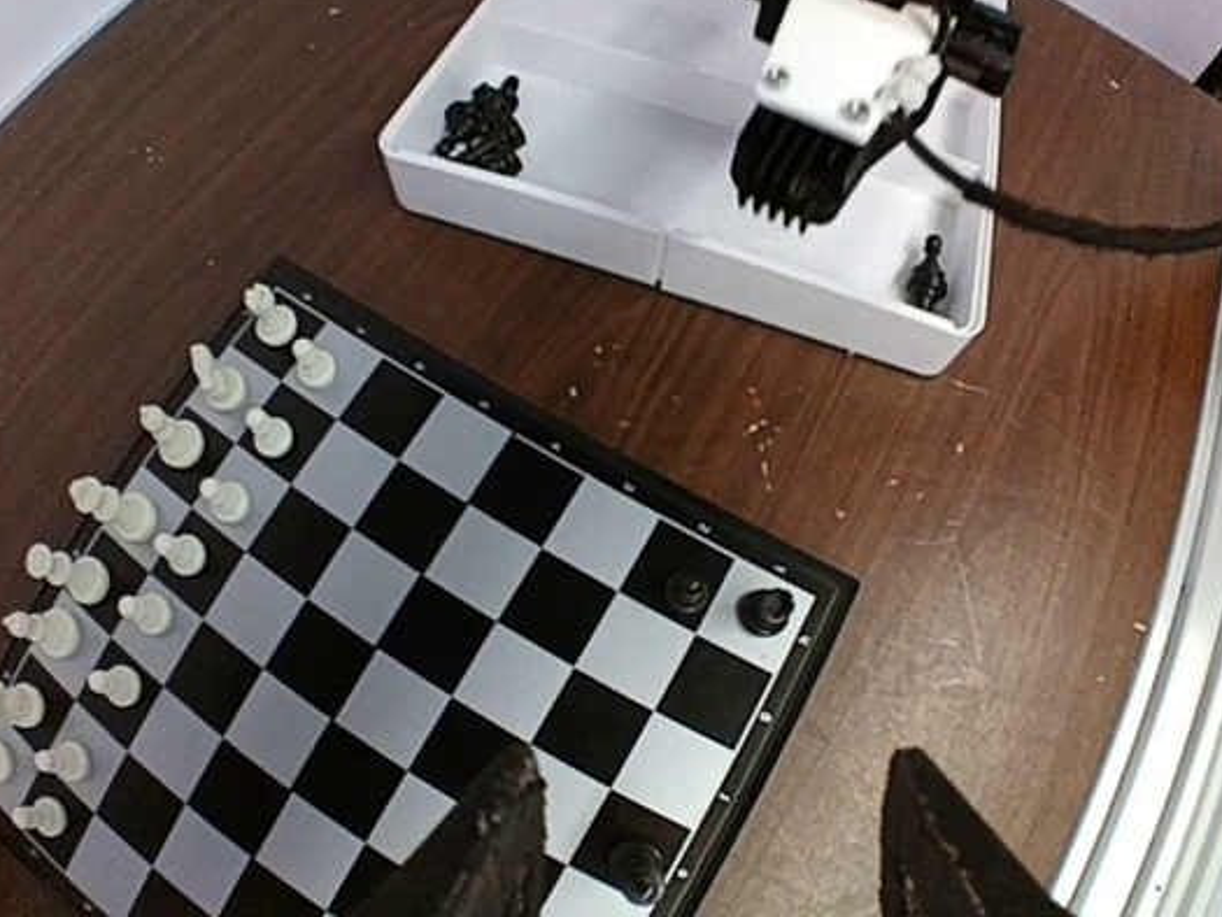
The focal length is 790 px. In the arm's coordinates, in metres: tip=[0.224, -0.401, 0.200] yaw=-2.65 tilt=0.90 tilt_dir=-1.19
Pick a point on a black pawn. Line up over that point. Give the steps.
Black pawn: pixel (766, 608)
Spot straight below the gripper: (644, 764)
Gap right in the picture ≈ 0.039 m
Gap up in the picture ≈ 0.053 m
Picture right, in the arm's axes = (cos(yaw), sin(yaw)) = (cos(-2.65), sin(-2.65)) = (-0.882, -0.472)
Picture up, in the arm's axes = (-sin(yaw), cos(yaw)) = (0.472, -0.882)
Move = gap right * picture right + gap up * picture up = 0.039 * (-0.882, -0.472) + 0.053 * (0.472, -0.882) = (-0.009, -0.065) m
Goal = tip + move = (0.224, -0.401) + (-0.009, -0.065) = (0.215, -0.466) m
Length of the move = sqrt((-0.009)^2 + (-0.065)^2) = 0.066 m
Lined up before the move (within 0.02 m)? 0.066 >= 0.02, so no
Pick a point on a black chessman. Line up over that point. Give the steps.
Black chessman: pixel (922, 275)
Spot straight below the gripper: (644, 764)
Gap right in the picture ≈ 0.118 m
Gap up in the picture ≈ 0.205 m
Picture right, in the arm's axes = (cos(yaw), sin(yaw)) = (cos(-2.65), sin(-2.65)) = (-0.882, -0.472)
Picture up, in the arm's axes = (-sin(yaw), cos(yaw)) = (0.472, -0.882)
Move = gap right * picture right + gap up * picture up = 0.118 * (-0.882, -0.472) + 0.205 * (0.472, -0.882) = (-0.007, -0.237) m
Goal = tip + move = (0.224, -0.401) + (-0.007, -0.237) = (0.217, -0.638) m
Length of the move = sqrt((-0.007)^2 + (-0.237)^2) = 0.237 m
Lined up before the move (within 0.02 m)? 0.237 >= 0.02, so no
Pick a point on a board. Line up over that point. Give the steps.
Board: pixel (436, 592)
Spot straight below the gripper: (644, 764)
Gap right in the picture ≈ -0.077 m
Gap up in the picture ≈ 0.056 m
Picture right, in the arm's axes = (cos(yaw), sin(yaw)) = (cos(-2.65), sin(-2.65)) = (-0.882, -0.472)
Picture up, in the arm's axes = (-sin(yaw), cos(yaw)) = (0.472, -0.882)
Move = gap right * picture right + gap up * picture up = -0.077 * (-0.882, -0.472) + 0.056 * (0.472, -0.882) = (0.094, -0.013) m
Goal = tip + move = (0.224, -0.401) + (0.094, -0.013) = (0.318, -0.414) m
Length of the move = sqrt(0.094^2 + (-0.013)^2) = 0.095 m
Lined up before the move (within 0.02 m)? 0.095 >= 0.02, so no
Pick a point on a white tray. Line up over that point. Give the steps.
White tray: pixel (622, 22)
Spot straight below the gripper: (644, 764)
Gap right in the picture ≈ -0.029 m
Gap up in the picture ≈ 0.371 m
Picture right, in the arm's axes = (cos(yaw), sin(yaw)) = (cos(-2.65), sin(-2.65)) = (-0.882, -0.472)
Picture up, in the arm's axes = (-sin(yaw), cos(yaw)) = (0.472, -0.882)
Move = gap right * picture right + gap up * picture up = -0.029 * (-0.882, -0.472) + 0.371 * (0.472, -0.882) = (0.201, -0.314) m
Goal = tip + move = (0.224, -0.401) + (0.201, -0.314) = (0.425, -0.715) m
Length of the move = sqrt(0.201^2 + (-0.314)^2) = 0.373 m
Lined up before the move (within 0.02 m)? 0.373 >= 0.02, so no
